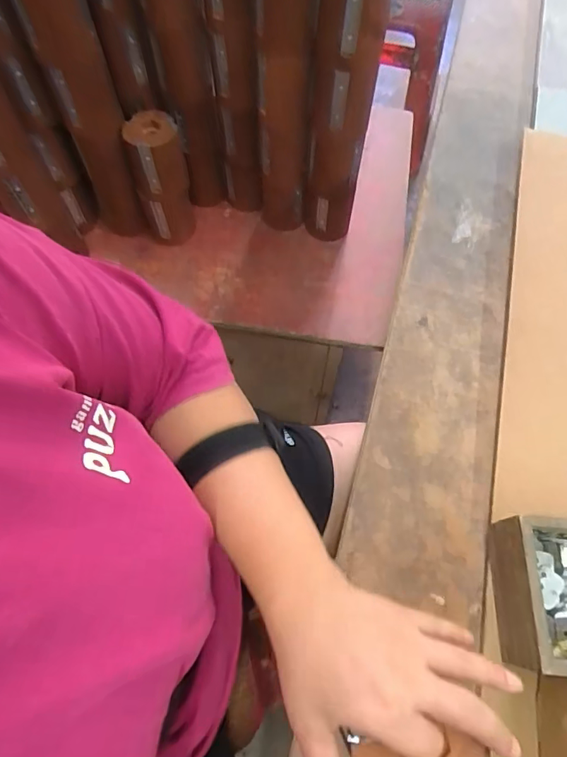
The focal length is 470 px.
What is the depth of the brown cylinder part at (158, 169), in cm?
75.0
